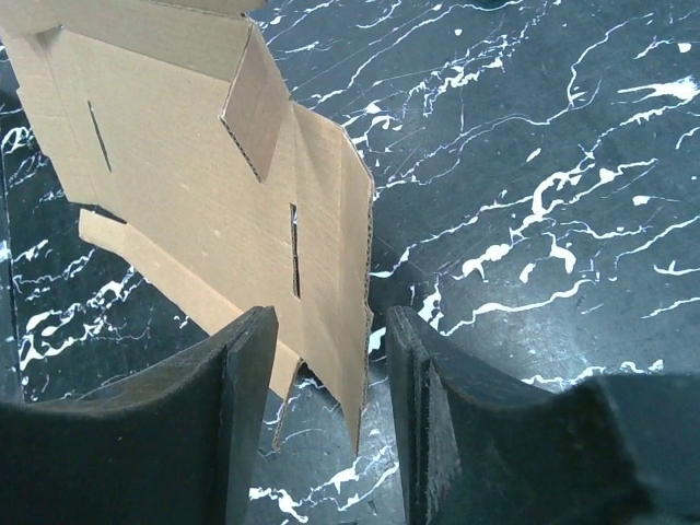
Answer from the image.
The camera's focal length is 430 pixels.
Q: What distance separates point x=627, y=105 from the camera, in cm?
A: 23.5 centimetres
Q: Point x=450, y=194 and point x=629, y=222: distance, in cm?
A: 9.5 centimetres
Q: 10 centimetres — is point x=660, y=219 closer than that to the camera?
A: nope
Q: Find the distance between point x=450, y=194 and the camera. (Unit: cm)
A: 25.7 centimetres
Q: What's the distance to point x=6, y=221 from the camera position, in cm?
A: 39.8 centimetres
